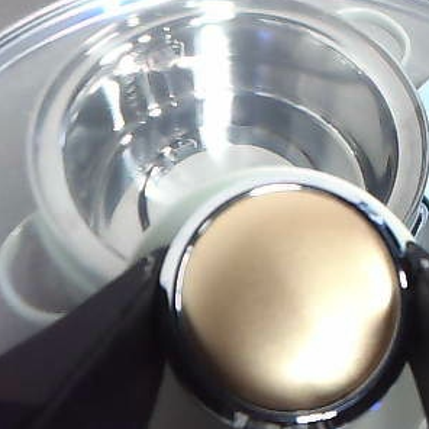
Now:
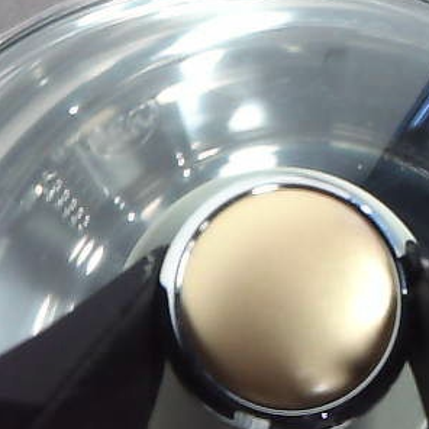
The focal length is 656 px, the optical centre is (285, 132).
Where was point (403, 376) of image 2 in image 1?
moved
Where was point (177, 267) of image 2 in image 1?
moved
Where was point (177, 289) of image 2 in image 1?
moved
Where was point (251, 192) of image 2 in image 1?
moved
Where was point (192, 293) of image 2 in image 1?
moved
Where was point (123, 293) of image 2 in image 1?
on the gripper
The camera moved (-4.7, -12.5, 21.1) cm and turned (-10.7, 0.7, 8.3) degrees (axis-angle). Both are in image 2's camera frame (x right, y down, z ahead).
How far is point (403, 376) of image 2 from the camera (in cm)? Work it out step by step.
Same point in image 1: it moved, so can't triangulate
Estimated depth ~ 12.2 cm
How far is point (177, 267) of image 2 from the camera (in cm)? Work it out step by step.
Same point in image 1: it moved, so can't triangulate
Estimated depth ~ 11.0 cm
